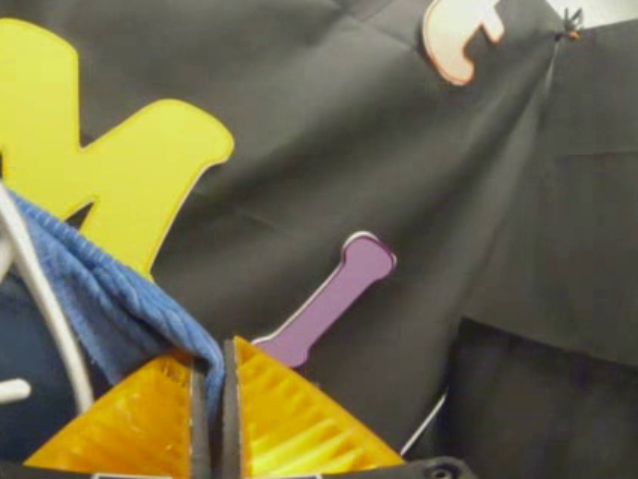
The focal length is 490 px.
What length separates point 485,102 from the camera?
0.868m

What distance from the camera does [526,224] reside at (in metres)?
0.912

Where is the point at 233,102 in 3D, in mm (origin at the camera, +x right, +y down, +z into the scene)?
(-105, -195, 580)

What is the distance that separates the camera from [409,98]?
74.9 cm

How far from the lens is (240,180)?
0.608 meters

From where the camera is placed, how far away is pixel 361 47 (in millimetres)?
679

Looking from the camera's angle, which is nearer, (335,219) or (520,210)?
(335,219)

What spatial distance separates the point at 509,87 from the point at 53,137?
86.0cm

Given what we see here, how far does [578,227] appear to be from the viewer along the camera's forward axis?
0.807m

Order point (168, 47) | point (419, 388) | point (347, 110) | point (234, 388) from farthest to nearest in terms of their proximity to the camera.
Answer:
point (419, 388) > point (347, 110) > point (168, 47) > point (234, 388)

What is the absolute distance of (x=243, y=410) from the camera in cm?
10.3

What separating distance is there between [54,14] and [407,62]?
0.545 m

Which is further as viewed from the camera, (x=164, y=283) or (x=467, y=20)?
(x=467, y=20)

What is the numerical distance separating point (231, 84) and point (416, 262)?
1.491ft

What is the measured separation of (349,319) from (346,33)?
49.3cm

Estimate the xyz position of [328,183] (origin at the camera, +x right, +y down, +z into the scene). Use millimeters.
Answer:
(14, -88, 686)

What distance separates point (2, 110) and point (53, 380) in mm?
448

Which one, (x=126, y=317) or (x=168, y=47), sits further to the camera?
(x=168, y=47)

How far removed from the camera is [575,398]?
68.7 centimetres

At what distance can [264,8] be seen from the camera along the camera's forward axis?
0.578m

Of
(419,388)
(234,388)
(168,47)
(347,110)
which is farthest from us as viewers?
(419,388)

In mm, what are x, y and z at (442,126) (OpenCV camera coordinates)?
(220, -210, 803)

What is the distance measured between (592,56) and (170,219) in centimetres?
98.3
